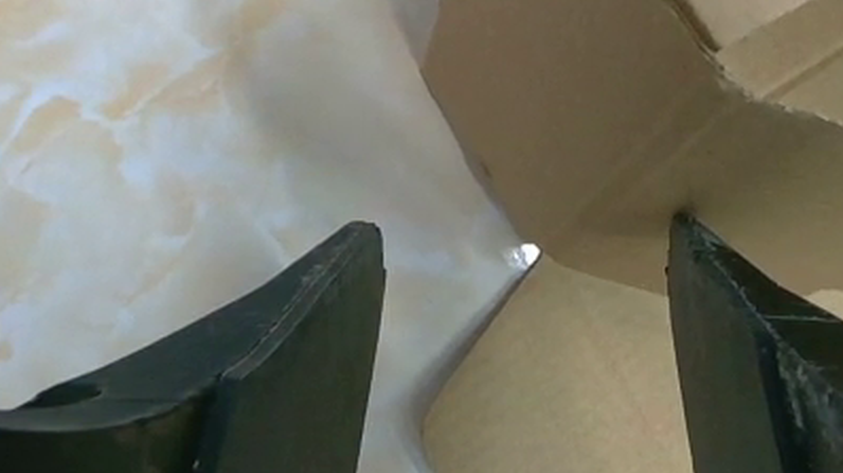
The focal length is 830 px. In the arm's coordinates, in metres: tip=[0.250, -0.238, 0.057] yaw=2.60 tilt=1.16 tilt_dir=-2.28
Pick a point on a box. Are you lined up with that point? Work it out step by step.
Box: pixel (710, 15)
Where the gripper would land if lowered straight down: (456, 265)
Error right in the picture ≈ 0.006 m
Error up in the picture ≈ 0.022 m
Picture right, in the arm's axes = (cos(yaw), sin(yaw)) = (cos(2.60), sin(2.60)) = (-0.857, 0.516)
Picture up, in the arm's axes = (-sin(yaw), cos(yaw)) = (-0.516, -0.857)
Move = error right · picture right + error up · picture up = 0.006 · (-0.857, 0.516) + 0.022 · (-0.516, -0.857) = (-0.016, -0.016) m
New position = tip + move = (0.250, -0.238) + (-0.016, -0.016) = (0.234, -0.254) m
Distance to move = √((-0.016)² + (-0.016)²) = 0.023 m
Lined up (within 0.02 m)? 0.023 ≥ 0.02, so no
